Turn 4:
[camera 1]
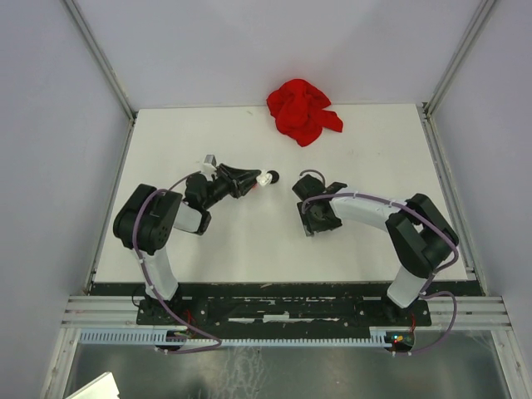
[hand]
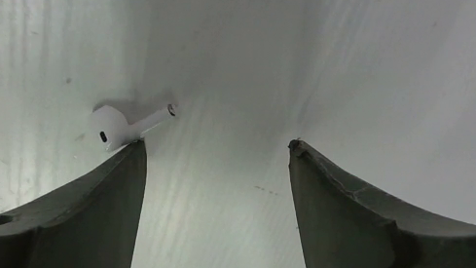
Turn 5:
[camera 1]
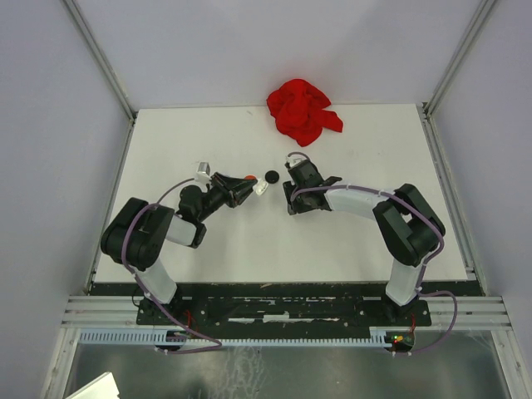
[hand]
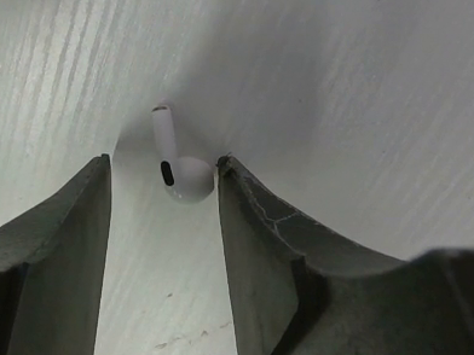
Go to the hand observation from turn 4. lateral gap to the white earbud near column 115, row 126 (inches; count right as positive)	-1.5
